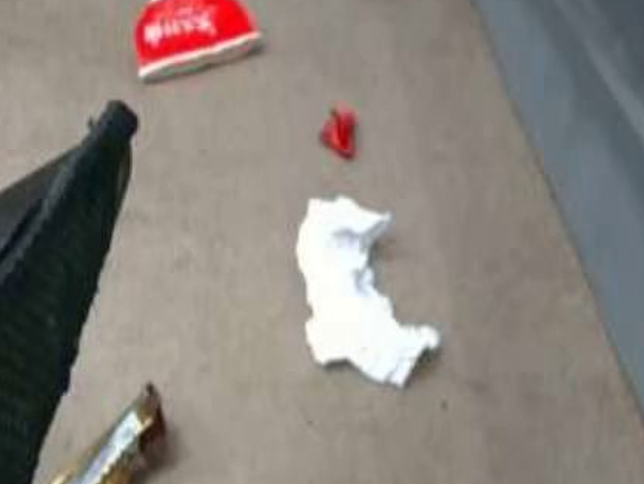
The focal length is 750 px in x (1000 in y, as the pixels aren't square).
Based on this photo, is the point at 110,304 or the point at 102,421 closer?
the point at 102,421

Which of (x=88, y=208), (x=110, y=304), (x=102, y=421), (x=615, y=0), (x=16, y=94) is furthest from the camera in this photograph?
(x=16, y=94)

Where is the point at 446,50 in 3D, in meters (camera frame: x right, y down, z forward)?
(0.174, -0.200, 1.034)

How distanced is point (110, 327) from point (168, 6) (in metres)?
0.41

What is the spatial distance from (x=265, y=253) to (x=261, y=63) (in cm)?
31.6

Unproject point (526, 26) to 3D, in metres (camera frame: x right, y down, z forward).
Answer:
(0.238, -0.187, 0.854)

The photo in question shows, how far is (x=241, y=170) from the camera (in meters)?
0.84

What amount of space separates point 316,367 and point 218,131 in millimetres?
320

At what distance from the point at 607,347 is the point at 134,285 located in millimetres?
429

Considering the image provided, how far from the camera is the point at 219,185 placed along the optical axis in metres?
0.82

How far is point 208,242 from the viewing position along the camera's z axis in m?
0.76

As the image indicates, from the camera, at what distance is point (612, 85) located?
0.56m

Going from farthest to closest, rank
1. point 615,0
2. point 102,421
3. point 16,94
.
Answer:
point 16,94 → point 102,421 → point 615,0

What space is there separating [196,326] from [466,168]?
33.8 cm

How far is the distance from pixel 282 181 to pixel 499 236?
23.6cm

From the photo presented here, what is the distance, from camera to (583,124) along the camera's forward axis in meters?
0.69

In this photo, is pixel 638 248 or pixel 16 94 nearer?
pixel 638 248

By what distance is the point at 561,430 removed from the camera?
0.60m

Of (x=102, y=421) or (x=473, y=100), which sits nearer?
(x=102, y=421)

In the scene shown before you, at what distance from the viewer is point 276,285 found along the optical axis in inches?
28.28

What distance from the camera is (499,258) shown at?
743mm

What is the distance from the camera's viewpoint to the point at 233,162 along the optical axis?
33.48 inches

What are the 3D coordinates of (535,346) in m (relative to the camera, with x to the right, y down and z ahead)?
(0.190, 0.069, 0.664)
